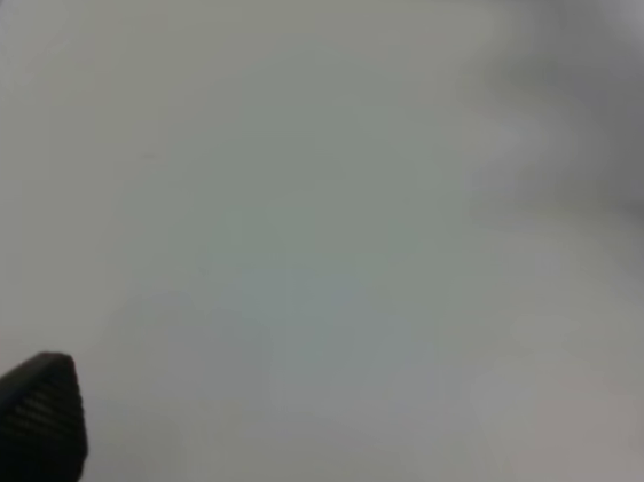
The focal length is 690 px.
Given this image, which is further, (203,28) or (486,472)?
(203,28)

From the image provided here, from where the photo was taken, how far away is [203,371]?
36.6 cm

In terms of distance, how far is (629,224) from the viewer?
0.418 m

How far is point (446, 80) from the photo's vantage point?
47.8cm

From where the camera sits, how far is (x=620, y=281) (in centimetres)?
39.7

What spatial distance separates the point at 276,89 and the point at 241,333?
18.0 centimetres

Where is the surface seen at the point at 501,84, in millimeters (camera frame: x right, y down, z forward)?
(122, -107, 477)

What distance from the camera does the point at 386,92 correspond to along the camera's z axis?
0.471 m

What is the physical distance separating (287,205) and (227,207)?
36 mm

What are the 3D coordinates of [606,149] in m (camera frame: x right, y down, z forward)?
(0.181, -0.058, 0.448)

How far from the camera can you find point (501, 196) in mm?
427

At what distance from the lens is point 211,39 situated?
0.496 meters

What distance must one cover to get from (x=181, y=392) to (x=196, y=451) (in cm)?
3.2

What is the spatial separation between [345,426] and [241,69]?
25.8cm

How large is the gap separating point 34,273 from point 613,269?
0.328 metres

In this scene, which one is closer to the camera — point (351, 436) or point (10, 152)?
point (351, 436)

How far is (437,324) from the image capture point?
38.1 cm

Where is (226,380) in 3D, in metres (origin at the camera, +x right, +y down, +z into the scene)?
(-0.050, 0.073, 0.363)

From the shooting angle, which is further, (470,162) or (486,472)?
(470,162)

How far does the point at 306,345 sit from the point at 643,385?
0.176 metres

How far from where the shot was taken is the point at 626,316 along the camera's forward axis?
38.6 centimetres
